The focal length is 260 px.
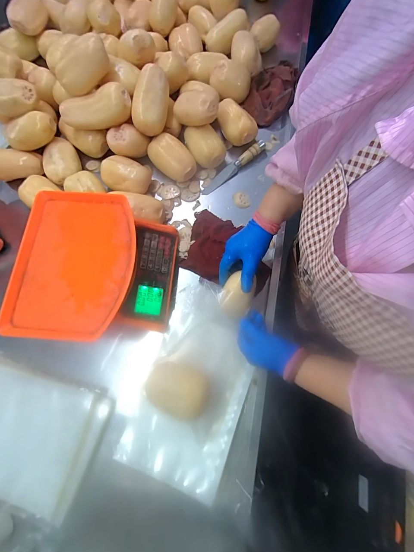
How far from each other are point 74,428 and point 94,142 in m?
0.636

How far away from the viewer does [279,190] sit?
0.455 metres

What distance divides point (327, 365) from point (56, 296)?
0.491 m

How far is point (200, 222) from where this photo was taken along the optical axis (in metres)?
0.628

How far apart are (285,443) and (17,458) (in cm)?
59.0

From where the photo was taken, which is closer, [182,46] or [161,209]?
[161,209]

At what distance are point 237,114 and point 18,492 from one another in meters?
0.884

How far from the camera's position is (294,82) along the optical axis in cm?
64.8

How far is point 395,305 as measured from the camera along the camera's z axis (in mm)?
215

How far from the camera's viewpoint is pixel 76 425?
1.720 feet

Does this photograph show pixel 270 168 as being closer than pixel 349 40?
No

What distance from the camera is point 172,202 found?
0.647 meters

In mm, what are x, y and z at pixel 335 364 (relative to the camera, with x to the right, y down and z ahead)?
(209, 142, 411)

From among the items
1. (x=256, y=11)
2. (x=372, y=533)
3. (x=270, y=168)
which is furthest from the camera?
(x=256, y=11)

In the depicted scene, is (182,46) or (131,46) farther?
(182,46)

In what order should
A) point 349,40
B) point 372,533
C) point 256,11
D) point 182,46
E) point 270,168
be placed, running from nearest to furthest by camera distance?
1. point 349,40
2. point 270,168
3. point 372,533
4. point 182,46
5. point 256,11

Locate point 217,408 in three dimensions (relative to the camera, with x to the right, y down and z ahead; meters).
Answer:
(0.023, 0.253, 0.505)

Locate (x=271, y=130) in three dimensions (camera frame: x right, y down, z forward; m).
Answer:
(0.176, -0.388, 0.671)

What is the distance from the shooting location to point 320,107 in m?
0.232

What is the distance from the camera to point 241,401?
515mm

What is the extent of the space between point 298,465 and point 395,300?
629 millimetres

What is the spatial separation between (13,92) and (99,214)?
1.120 ft

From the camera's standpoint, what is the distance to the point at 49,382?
1.808ft
